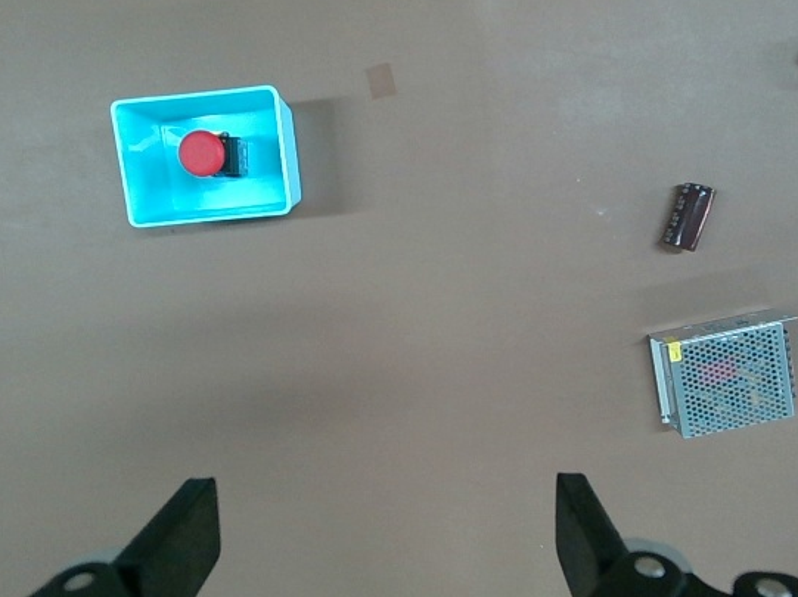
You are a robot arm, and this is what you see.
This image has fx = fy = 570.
Euclidean distance to the red cap from fingertips: 0.39 m
